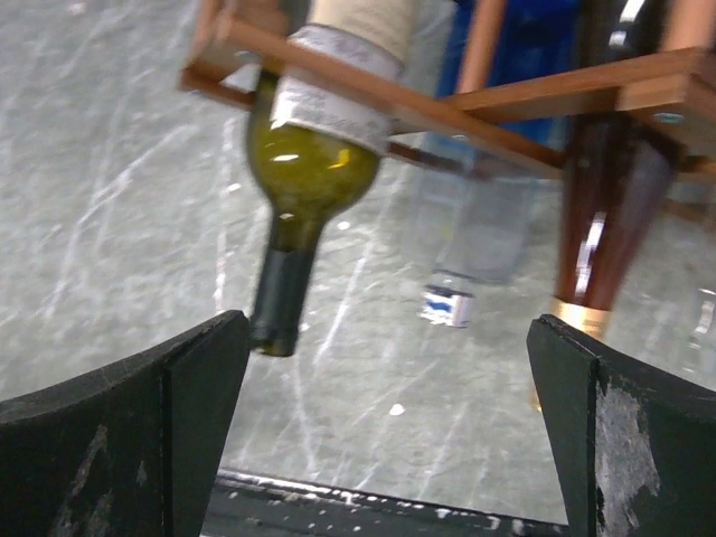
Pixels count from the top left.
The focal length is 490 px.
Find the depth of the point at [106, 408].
roughly 8.5 cm
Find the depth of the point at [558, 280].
roughly 23.6 cm
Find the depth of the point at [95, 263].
roughly 49.9 cm
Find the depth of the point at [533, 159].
roughly 24.0 cm
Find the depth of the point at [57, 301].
roughly 51.4 cm
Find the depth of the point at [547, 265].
roughly 36.0 cm
